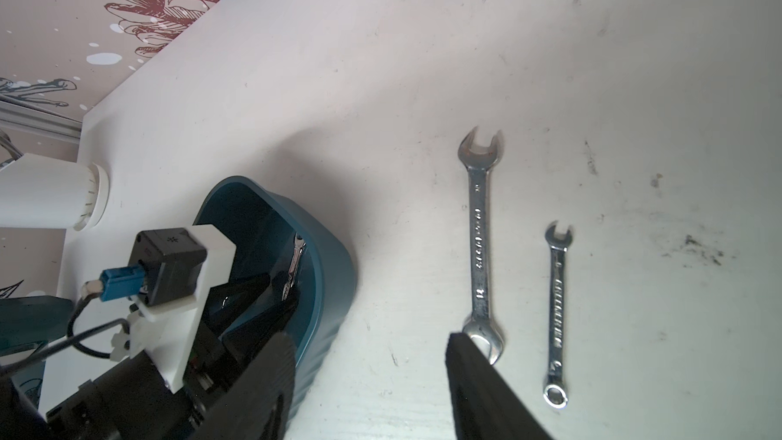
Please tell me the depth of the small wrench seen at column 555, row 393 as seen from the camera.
17.5 cm.
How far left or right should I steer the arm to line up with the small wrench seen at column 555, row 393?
Estimate: 11.2 cm right.
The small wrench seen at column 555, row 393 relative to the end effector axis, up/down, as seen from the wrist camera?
Moving 9.7 cm down aligns it.
